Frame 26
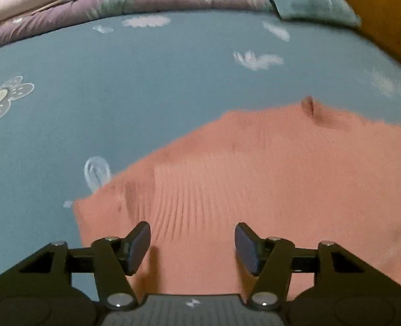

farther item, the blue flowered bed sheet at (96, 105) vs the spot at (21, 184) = the blue flowered bed sheet at (96, 105)
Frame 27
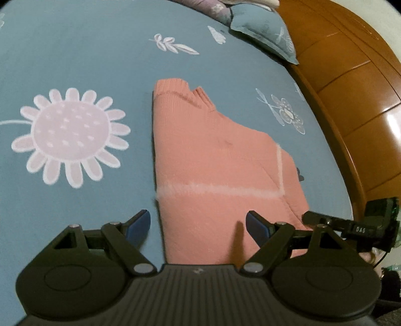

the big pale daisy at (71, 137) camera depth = 167 mm
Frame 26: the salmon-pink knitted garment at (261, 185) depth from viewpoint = 236 mm
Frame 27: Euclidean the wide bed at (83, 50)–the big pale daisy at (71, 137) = 173 mm
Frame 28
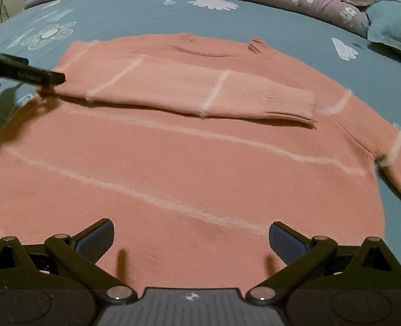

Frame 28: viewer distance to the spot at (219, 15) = 528 mm
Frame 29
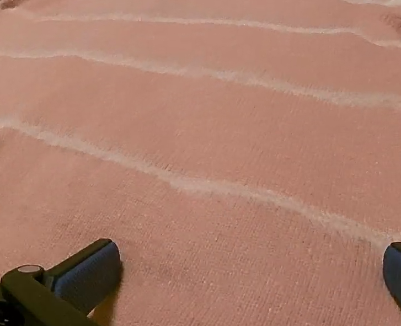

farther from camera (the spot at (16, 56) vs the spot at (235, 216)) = the spot at (16, 56)
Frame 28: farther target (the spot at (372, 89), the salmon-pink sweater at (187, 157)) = the spot at (372, 89)
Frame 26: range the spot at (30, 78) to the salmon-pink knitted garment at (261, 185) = 476 mm
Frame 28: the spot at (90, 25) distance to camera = 483 mm
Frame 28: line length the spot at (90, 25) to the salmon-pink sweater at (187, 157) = 496 mm
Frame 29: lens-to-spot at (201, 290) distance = 134 mm
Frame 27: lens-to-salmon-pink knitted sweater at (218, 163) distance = 199 mm
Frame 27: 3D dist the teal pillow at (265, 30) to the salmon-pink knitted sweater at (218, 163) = 805 mm
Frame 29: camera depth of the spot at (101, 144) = 198 mm
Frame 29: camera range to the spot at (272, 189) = 165 mm
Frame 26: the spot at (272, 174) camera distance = 248 mm
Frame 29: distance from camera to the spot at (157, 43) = 293 mm
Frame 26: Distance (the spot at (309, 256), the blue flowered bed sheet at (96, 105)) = 332 mm
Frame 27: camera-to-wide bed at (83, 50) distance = 215 mm
